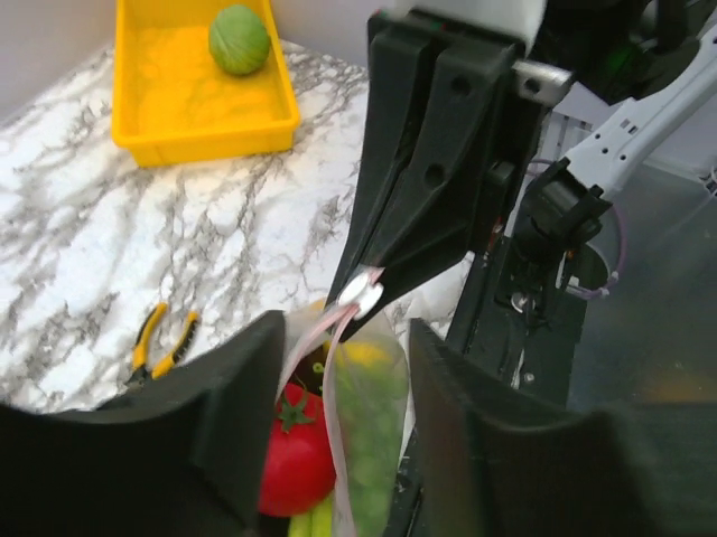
Does the surface at (328, 269) appear deeper in the image than the surface at (109, 82)?
A) No
B) Yes
-> A
Estimate the camera's range to the surface at (277, 95).
A) 367mm
B) 711mm
-> B
Quick one: depth of the surface at (496, 141)?
A) 91mm
B) 182mm
-> B
